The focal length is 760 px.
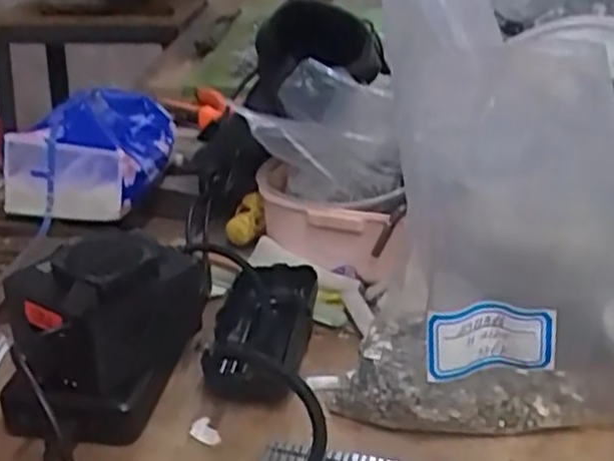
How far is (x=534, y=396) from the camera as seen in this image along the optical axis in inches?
14.82

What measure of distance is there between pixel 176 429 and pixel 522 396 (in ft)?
0.574

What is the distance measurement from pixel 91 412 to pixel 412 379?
0.160 m

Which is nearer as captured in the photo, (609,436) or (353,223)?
(609,436)

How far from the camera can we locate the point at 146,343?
0.387m

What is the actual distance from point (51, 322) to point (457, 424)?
0.202 meters

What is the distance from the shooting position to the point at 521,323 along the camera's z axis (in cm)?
34.0

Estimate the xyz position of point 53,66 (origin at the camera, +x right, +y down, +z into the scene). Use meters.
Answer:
(-0.588, -0.380, 1.761)

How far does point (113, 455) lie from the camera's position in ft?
1.218

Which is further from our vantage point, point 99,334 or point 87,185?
point 87,185

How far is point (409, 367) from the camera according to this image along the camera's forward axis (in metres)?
0.382

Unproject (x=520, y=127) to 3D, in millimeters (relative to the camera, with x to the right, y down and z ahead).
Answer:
(140, -68, 505)

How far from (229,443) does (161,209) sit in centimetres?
27.0

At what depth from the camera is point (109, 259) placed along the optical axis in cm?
37.3

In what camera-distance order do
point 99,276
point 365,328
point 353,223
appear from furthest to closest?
point 353,223 → point 365,328 → point 99,276

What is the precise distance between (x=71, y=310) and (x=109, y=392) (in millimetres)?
47

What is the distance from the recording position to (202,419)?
39.2 centimetres

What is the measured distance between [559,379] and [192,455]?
0.636 feet

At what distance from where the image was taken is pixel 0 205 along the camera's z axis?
55.0 centimetres

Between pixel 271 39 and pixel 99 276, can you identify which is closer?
pixel 99 276

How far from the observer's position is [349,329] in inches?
17.98

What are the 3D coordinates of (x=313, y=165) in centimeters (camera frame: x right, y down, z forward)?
(0.4, -4.3, 50.8)

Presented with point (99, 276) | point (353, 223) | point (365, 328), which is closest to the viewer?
point (99, 276)
